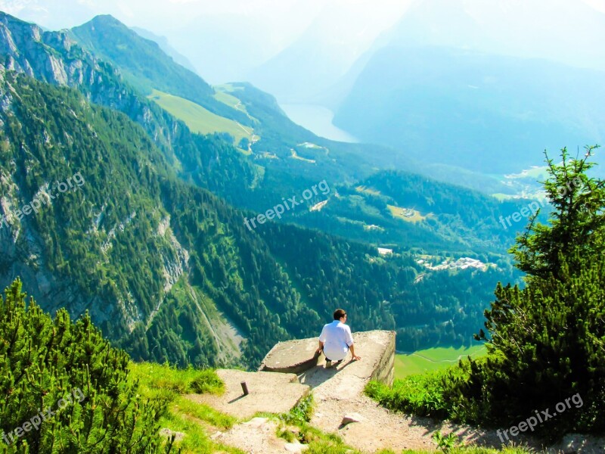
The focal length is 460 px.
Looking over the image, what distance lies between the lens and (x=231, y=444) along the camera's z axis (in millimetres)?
12102

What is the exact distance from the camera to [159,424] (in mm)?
10039

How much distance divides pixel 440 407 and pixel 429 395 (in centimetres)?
73

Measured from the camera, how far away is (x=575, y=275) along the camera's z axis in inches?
571

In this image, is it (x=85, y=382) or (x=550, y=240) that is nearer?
(x=85, y=382)

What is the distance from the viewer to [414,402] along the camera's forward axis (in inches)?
595

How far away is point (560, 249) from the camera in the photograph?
19922 mm

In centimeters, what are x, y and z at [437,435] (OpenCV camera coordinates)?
(358, 552, 1214)

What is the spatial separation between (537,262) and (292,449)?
15085 millimetres

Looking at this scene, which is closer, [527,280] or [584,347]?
[584,347]

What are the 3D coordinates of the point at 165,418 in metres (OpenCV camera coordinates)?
(-3.73, 5.20, 12.46)

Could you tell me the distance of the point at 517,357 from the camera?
12.5 metres

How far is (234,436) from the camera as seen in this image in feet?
41.1

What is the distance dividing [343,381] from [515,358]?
7541mm

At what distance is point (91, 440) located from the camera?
318 inches

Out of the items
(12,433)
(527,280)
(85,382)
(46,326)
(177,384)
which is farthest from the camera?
(527,280)

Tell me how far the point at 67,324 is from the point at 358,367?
462 inches

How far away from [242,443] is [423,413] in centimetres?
607

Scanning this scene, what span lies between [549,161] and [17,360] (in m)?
22.1

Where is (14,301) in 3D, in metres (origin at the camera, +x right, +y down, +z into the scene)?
(-7.94, 2.06, 12.64)

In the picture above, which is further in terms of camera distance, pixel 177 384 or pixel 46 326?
pixel 177 384

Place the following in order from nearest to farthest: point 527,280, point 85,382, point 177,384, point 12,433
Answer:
point 12,433 → point 85,382 → point 177,384 → point 527,280

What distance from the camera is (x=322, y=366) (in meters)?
20.2
